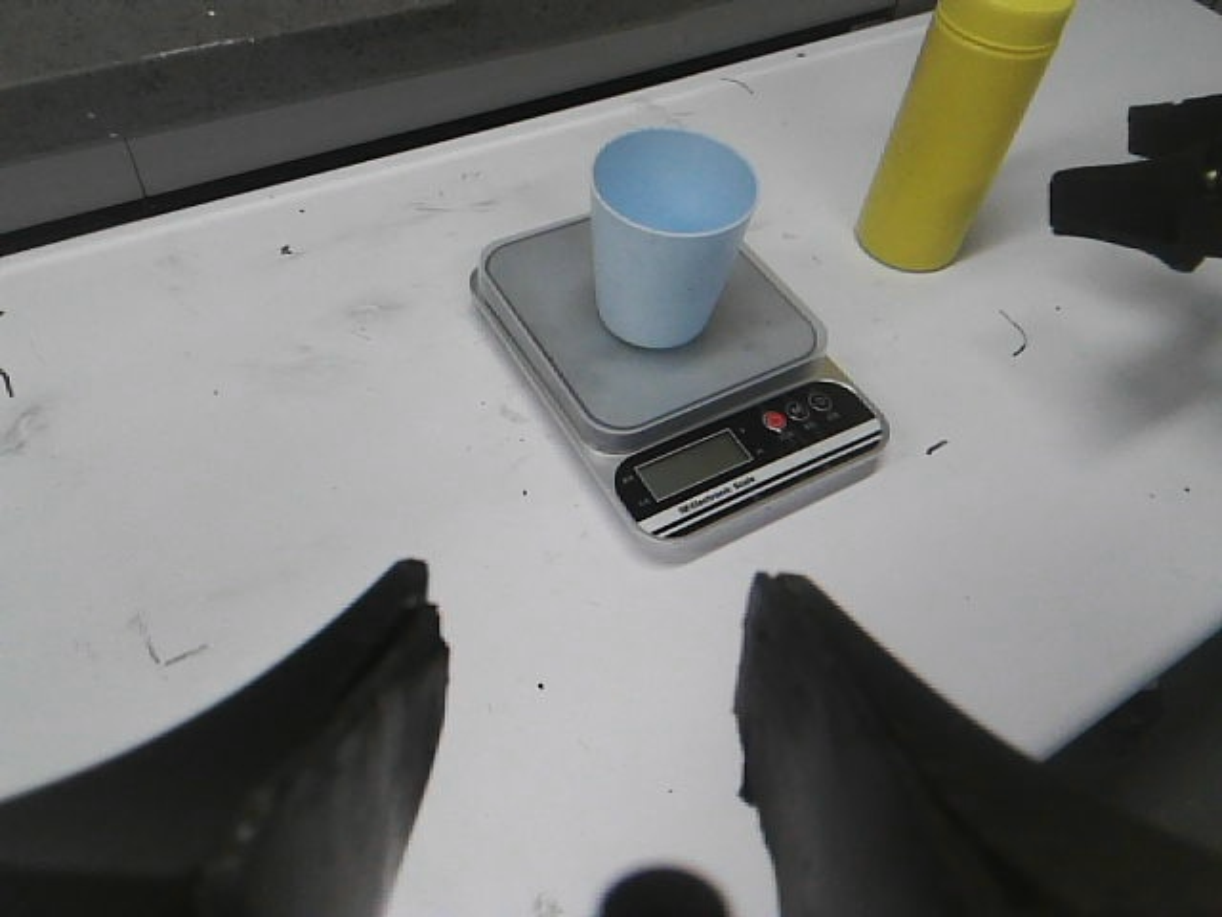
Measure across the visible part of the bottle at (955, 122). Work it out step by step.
Physical size ≈ 6.0 cm
Edges: (904, 101), (1008, 144)
Size in pixels = √((1008 − 904)² + (144 − 101)²) = 113 px
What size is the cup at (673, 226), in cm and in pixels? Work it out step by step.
Physical size ≈ 10.0 cm
Edges: (668, 347), (677, 131)
Size in pixels = √((677 − 668)² + (347 − 131)²) = 216 px
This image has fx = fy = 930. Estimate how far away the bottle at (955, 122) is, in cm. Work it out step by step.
Depth = focal length × physical size / size in pixels = 930 × 6.0 / 113 = 49.4 cm
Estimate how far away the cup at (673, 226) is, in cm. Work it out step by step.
Depth = focal length × physical size / size in pixels = 930 × 10.0 / 216 = 43.1 cm
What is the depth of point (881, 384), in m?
0.509
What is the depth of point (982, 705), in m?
0.393
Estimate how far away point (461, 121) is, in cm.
62.8
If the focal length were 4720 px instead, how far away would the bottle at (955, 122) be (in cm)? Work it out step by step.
Depth = focal length × physical size / size in pixels = 4720 × 6.0 / 113 = 250.6 cm
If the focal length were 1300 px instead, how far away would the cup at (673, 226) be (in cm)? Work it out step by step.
Depth = focal length × physical size / size in pixels = 1300 × 10.0 / 216 = 60.2 cm
